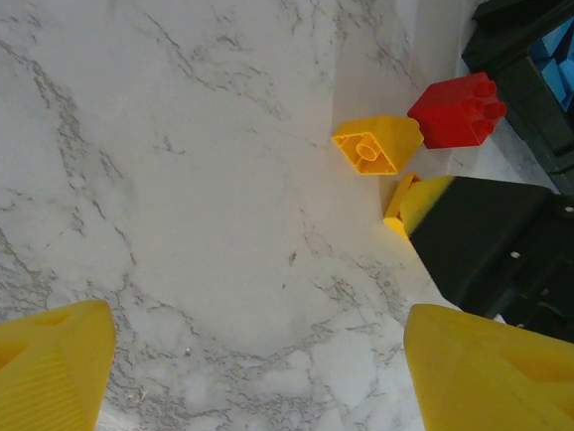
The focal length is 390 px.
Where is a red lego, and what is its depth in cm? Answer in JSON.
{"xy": [457, 111], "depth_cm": 22.6}
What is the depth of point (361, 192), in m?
0.241
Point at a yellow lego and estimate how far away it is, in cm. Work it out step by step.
Position in the image: (377, 144)
Edges: (338, 145), (419, 145)
Size in the image = 419 - 338 = 81 px
Actual size ~ 4.5 cm
Distance = focal length * actual size / size in the image = 390 * 4.5 / 81 = 21.7 cm
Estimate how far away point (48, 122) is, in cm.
15.9
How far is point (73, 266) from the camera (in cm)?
16.6
